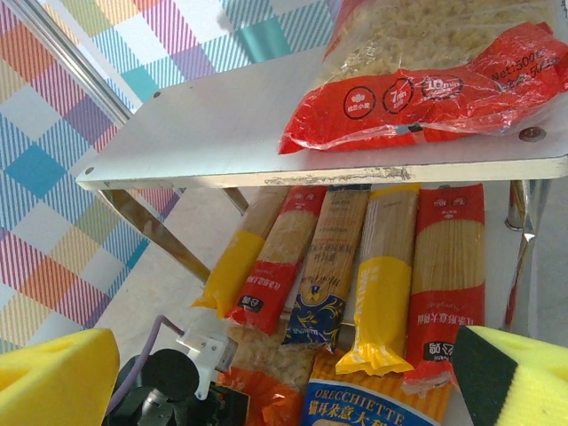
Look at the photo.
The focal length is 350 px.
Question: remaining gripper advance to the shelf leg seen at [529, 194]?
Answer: 12.9 cm

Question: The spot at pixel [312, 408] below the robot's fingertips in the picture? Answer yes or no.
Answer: Yes

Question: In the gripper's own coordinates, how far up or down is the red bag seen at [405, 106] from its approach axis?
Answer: 3.9 cm up

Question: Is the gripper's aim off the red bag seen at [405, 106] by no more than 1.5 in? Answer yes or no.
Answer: No

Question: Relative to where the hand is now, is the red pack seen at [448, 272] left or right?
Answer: Right

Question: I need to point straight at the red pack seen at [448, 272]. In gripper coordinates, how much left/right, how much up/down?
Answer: 20.1 cm to the right, then 17.7 cm down

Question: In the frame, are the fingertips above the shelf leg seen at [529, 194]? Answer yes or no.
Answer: No

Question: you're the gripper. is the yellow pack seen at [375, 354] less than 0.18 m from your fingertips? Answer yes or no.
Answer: No

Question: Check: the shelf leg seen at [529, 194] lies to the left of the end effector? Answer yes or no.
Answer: No

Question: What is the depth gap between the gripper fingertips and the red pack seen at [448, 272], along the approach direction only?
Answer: 27.9 cm

